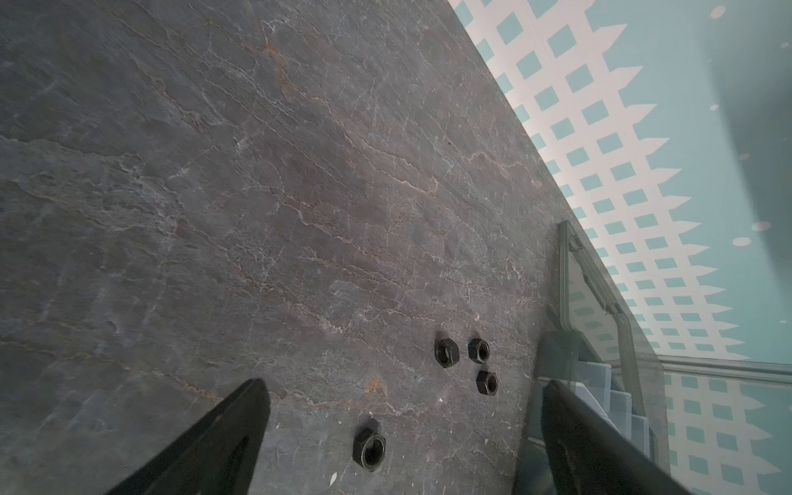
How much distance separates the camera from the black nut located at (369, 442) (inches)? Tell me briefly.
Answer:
7.9in from the camera.
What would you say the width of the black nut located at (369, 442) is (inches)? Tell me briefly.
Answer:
Probably around 1.0in.
